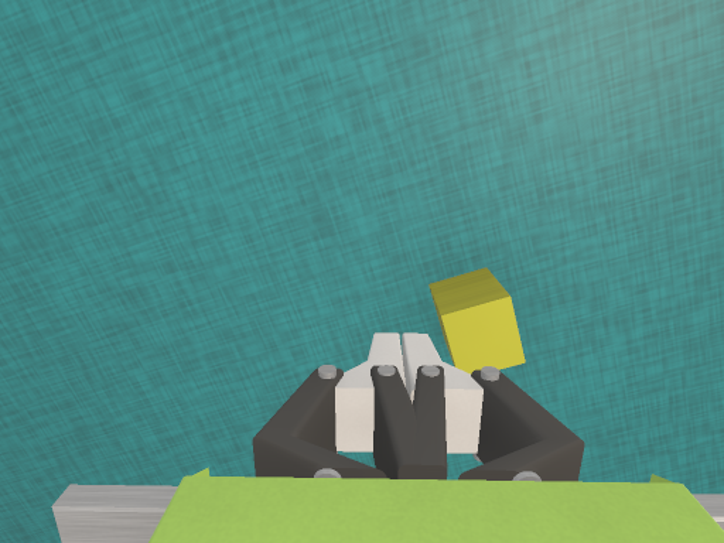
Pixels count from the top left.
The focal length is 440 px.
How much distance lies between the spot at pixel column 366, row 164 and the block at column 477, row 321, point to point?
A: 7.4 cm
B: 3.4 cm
A
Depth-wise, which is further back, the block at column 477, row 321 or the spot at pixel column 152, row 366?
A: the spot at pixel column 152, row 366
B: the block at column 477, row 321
A
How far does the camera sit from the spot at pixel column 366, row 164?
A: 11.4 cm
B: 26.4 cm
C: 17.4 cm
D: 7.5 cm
C
